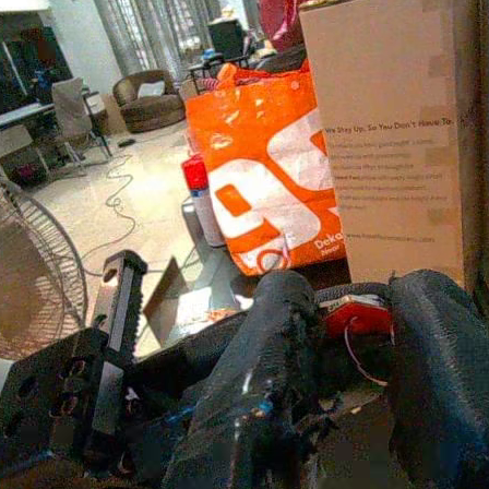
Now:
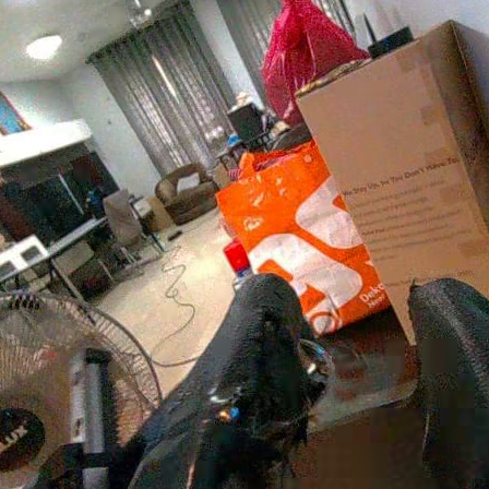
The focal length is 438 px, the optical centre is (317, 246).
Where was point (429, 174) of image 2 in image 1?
[420, 130]
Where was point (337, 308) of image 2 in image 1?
[289, 249]
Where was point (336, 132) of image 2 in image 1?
[334, 61]
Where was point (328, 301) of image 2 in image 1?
[281, 240]
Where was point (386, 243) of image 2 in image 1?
[357, 193]
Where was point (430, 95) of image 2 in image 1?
[443, 45]
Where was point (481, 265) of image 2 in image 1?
[445, 236]
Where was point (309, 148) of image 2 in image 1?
[296, 76]
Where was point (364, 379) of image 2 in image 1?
hidden
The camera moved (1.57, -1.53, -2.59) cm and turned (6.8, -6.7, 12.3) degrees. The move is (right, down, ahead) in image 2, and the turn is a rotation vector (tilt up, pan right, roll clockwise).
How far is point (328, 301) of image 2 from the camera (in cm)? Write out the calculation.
Match in image 1: (281, 240)
Lens distortion: small
Without the rotation = (281, 240) rotated by (-6.8, 6.7, -12.3) degrees = (337, 294)
Parallax in x = 337 - 328 = 9 px, too small to triangulate
Depth ≈ 74.4 cm
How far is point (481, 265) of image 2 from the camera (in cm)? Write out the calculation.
Match in image 1: (445, 236)
Lens distortion: small
Without the rotation = (445, 236) rotated by (-6.8, 6.7, -12.3) degrees = (503, 255)
Parallax in x = 503 - 481 = 22 px
Pixels from centre = 503 - 317 = 186 px
Depth = (focal length · move right - pixels from centre · move ahead) / parallax = (438 · 1.57 - 186 · (-2.59)) / 22 = (687.66 - (-481.74)) / 22 = 1169.4 / 22 = 53.2 cm
